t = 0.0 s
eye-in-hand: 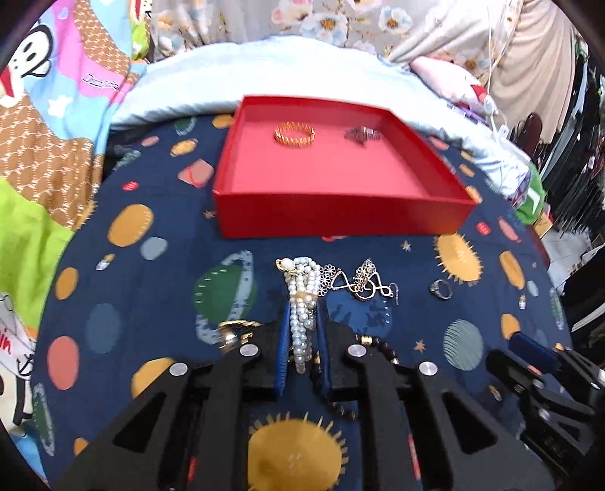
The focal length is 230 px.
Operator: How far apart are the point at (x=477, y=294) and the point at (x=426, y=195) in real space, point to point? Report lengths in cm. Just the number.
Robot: 13.8
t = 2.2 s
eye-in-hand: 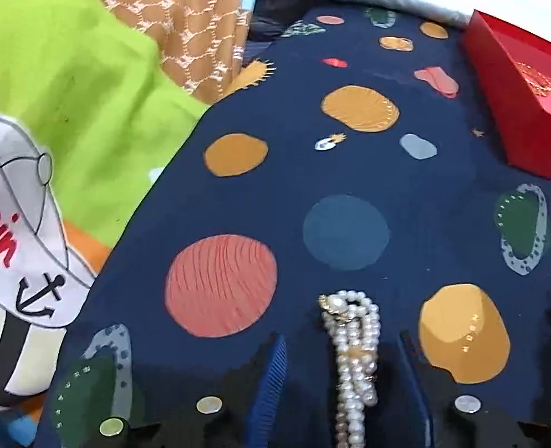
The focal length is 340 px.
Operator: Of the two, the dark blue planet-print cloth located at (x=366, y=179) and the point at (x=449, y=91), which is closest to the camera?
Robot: dark blue planet-print cloth located at (x=366, y=179)
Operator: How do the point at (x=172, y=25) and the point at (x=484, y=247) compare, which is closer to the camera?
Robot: point at (x=484, y=247)
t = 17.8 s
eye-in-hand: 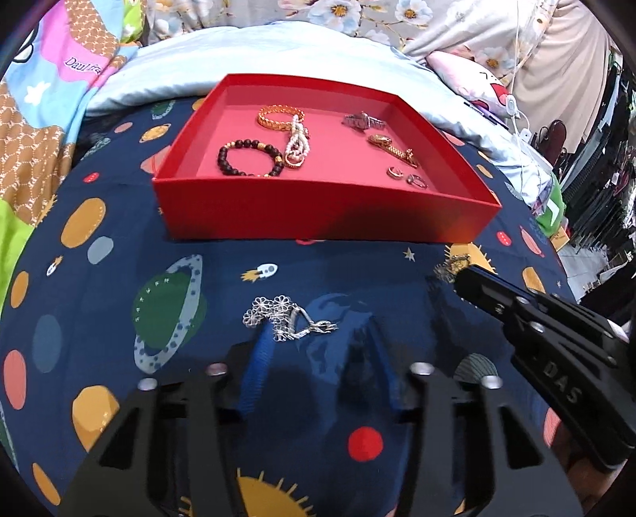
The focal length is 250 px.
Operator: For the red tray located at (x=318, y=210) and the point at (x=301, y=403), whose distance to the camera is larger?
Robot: red tray located at (x=318, y=210)
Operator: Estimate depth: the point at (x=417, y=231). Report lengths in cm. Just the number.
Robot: 16.8
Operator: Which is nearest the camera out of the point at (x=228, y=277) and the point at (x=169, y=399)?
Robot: point at (x=169, y=399)
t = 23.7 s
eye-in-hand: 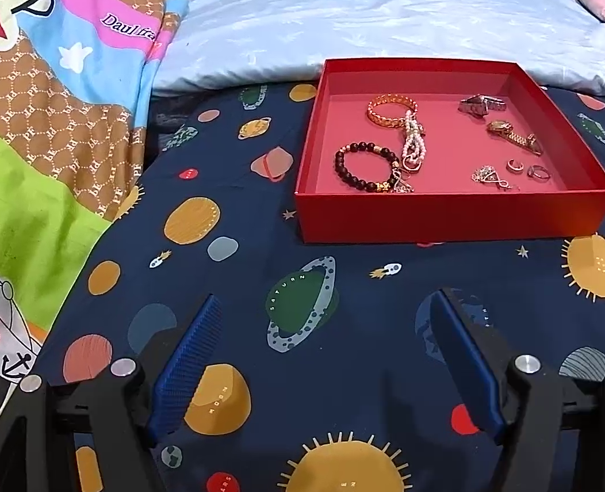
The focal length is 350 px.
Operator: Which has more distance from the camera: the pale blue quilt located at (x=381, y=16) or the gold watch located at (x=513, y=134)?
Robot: pale blue quilt
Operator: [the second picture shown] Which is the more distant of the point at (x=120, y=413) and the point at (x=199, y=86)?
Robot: point at (x=199, y=86)
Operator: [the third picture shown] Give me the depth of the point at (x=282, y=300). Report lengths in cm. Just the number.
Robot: 13.6
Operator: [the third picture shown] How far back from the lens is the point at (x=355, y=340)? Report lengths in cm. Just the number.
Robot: 13.1
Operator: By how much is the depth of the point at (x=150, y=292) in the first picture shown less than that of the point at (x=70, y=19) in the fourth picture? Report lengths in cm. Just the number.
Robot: 24.3
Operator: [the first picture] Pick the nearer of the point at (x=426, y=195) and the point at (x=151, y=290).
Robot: point at (x=151, y=290)
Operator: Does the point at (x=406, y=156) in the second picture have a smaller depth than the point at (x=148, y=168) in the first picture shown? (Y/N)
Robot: Y
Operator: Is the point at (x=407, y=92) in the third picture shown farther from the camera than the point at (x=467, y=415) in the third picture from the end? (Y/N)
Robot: Y
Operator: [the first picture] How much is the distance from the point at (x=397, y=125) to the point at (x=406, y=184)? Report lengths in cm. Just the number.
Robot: 11.9
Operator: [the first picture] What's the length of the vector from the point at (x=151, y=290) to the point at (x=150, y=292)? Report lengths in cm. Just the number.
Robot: 0.2
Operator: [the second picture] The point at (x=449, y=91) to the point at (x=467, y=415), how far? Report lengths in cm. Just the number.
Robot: 26.1
